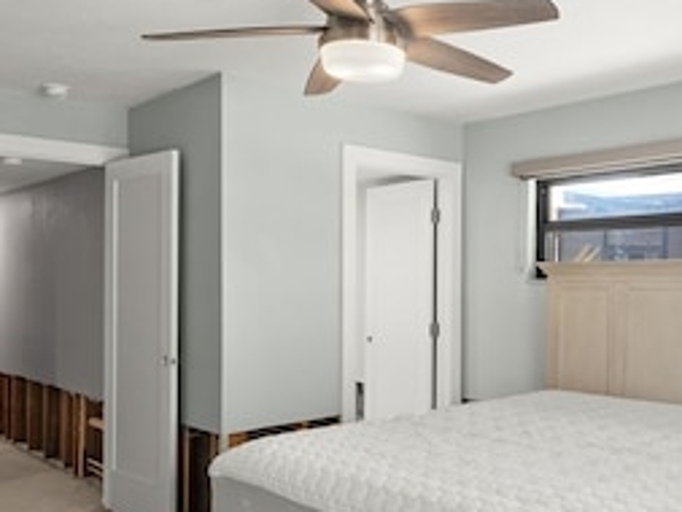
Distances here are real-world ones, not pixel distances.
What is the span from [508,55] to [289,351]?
1.95 m

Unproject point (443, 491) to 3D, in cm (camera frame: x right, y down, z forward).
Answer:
(26, 60, 191)

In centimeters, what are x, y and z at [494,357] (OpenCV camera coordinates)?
(98, 64, 476)

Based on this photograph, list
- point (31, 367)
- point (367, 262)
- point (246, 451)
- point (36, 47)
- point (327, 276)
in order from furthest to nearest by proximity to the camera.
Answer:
1. point (31, 367)
2. point (367, 262)
3. point (327, 276)
4. point (36, 47)
5. point (246, 451)

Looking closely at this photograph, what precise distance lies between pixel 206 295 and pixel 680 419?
8.09ft

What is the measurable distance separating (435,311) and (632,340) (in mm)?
1653

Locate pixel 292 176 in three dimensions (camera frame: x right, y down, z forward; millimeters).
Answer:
(-228, -422, 4334)

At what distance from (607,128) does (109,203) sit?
2.89 meters

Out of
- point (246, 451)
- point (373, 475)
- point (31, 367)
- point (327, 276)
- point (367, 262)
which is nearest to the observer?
point (373, 475)

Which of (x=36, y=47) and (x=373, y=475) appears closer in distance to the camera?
(x=373, y=475)

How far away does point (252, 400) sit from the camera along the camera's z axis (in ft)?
13.6

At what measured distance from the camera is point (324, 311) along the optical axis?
175 inches

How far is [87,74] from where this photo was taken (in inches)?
166

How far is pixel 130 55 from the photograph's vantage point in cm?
384

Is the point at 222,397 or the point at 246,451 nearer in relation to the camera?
the point at 246,451

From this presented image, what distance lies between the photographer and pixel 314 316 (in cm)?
440

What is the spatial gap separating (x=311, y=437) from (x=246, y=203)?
1806 millimetres

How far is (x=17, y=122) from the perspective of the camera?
181 inches

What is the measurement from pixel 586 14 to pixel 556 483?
6.16 ft

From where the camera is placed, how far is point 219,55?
12.4 ft

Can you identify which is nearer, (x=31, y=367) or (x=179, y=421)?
(x=179, y=421)

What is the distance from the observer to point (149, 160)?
4.46 meters

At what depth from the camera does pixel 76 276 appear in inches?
237
